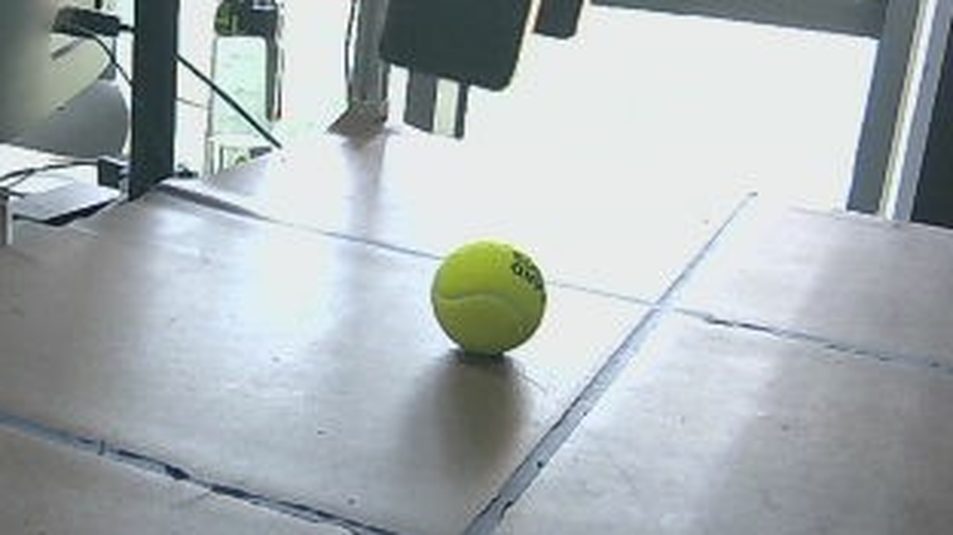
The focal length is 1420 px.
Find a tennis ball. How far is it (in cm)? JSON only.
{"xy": [490, 298], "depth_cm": 80.2}
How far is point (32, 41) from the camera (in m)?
1.128
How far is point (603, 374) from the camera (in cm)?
82.1
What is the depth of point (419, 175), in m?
1.261
